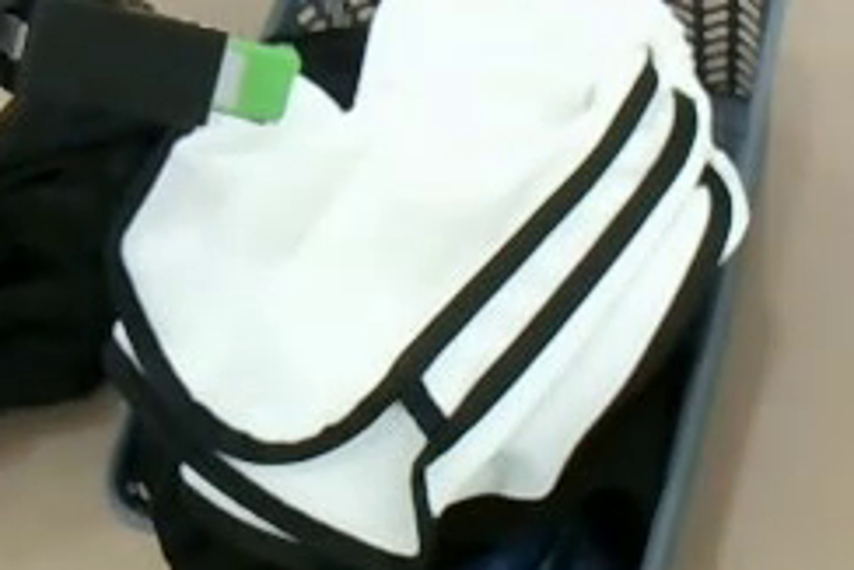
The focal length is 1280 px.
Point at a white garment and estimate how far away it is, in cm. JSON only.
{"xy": [519, 197], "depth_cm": 39.9}
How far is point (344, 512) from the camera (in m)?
0.401
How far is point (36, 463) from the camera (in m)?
0.654
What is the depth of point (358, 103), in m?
0.450
